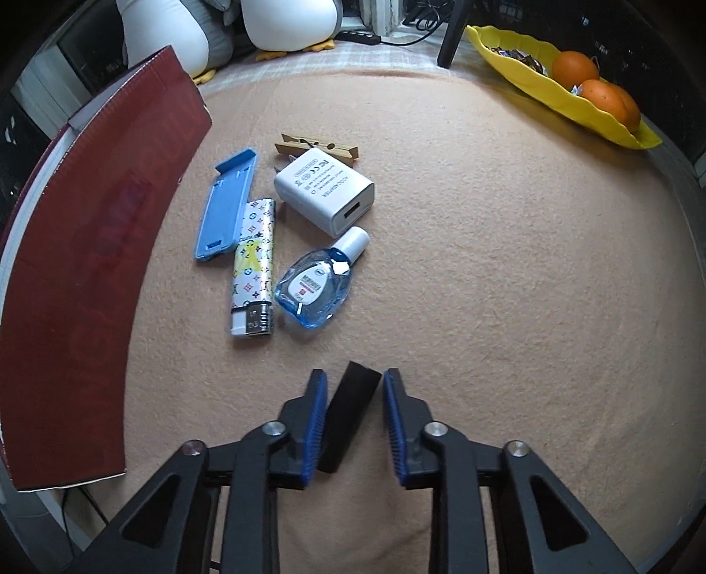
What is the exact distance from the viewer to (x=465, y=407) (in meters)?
0.120

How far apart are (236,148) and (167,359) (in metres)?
0.165

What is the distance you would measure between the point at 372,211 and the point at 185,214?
0.439ft

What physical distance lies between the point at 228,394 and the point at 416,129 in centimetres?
21.7

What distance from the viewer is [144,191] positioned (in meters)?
0.136

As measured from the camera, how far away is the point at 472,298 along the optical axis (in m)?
0.134

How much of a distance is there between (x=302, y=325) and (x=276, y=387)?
34 millimetres

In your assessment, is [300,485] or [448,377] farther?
[448,377]

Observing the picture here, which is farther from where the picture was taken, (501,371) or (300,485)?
(501,371)

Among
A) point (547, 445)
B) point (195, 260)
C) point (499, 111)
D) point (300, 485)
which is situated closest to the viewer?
point (300, 485)

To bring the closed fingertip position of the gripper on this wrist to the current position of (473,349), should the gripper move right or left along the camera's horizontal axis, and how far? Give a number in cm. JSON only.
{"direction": "right", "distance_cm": 5.9}

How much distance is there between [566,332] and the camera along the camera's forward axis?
12.5 cm

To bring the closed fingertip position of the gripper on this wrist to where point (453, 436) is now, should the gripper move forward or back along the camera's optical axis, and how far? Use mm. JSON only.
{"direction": "back", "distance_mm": 56}

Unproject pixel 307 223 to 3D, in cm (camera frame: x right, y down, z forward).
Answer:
(-2.7, -4.8, 15.2)

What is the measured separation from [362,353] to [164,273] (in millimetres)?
140

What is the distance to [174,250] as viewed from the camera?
155 mm

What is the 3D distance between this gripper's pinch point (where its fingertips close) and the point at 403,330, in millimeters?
34

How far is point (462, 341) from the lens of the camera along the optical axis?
0.423ft

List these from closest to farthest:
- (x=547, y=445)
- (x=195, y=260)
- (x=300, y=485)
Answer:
(x=300, y=485) → (x=547, y=445) → (x=195, y=260)

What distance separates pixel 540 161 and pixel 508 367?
0.169 m

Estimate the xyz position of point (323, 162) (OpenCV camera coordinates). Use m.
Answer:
(-0.017, -0.080, 0.136)

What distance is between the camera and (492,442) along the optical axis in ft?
0.374

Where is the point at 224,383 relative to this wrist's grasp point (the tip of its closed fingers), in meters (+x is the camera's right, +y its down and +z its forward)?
(-0.070, 0.004, 0.001)

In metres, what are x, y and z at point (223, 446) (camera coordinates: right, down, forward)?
(-0.042, 0.045, 0.072)

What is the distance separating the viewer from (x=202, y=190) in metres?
0.167

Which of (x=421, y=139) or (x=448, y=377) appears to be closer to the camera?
(x=448, y=377)

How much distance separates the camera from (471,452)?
0.066 meters
